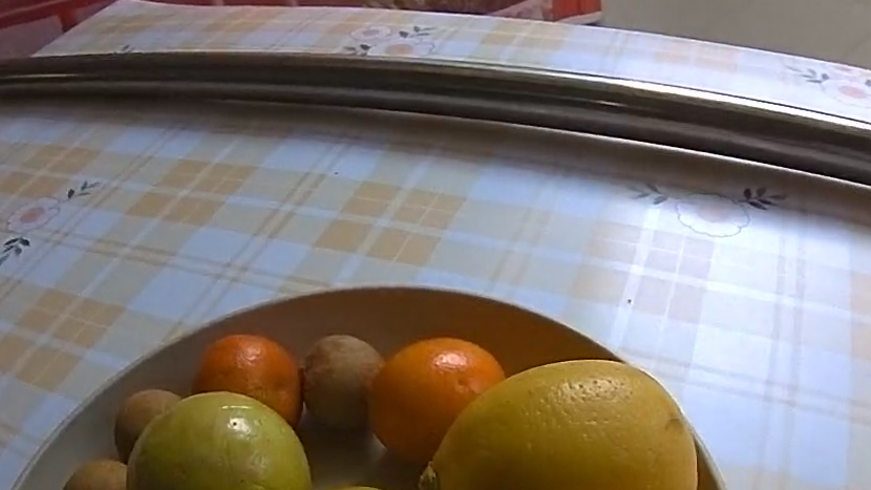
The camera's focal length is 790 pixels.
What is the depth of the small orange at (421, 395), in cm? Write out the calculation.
Actual span: about 3.7 cm
Endpoints: (381, 441), (469, 342)
Span in pixels = sqrt((469 - 381)^2 + (441 - 342)^2) = 132 px
Depth = focal length * actual span / span in pixels = 790 * 3.7 / 132 = 22.1 cm
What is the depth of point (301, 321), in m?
0.25
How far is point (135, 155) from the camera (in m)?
0.41
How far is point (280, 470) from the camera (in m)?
0.19
